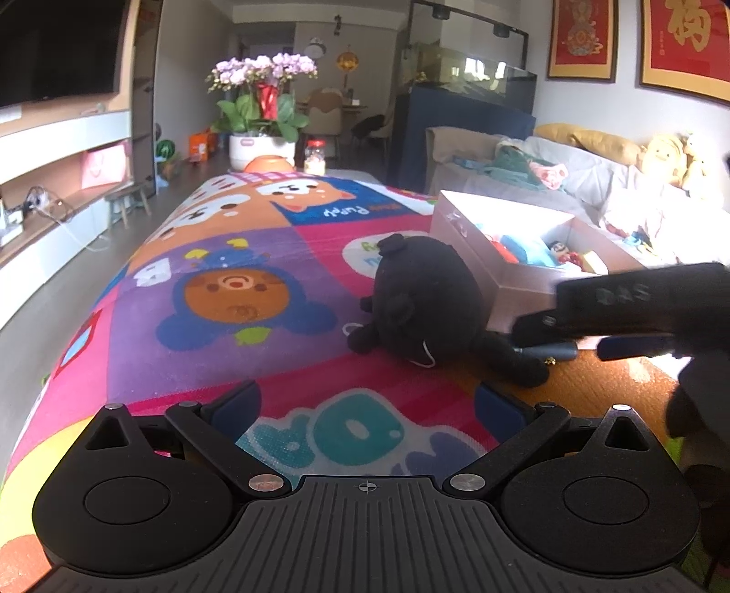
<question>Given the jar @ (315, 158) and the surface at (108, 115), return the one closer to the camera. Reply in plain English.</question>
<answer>The jar @ (315, 158), it seems.</answer>
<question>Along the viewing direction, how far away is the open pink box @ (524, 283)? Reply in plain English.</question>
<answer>Depth: 8.1 inches.</answer>
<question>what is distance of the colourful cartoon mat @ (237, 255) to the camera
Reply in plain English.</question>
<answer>Somewhere near 11.8 inches.</answer>
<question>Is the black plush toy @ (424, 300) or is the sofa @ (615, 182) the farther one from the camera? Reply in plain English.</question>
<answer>The sofa sits farther back.</answer>
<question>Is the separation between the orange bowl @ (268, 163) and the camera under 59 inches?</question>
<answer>Yep</answer>
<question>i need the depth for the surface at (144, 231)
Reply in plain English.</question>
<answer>It's roughly 65.0 inches from the lens.</answer>
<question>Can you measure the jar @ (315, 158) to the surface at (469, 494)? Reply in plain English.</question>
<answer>51.3 inches</answer>
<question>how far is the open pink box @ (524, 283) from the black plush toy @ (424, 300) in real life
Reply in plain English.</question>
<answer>I'd say 3.0 inches.</answer>
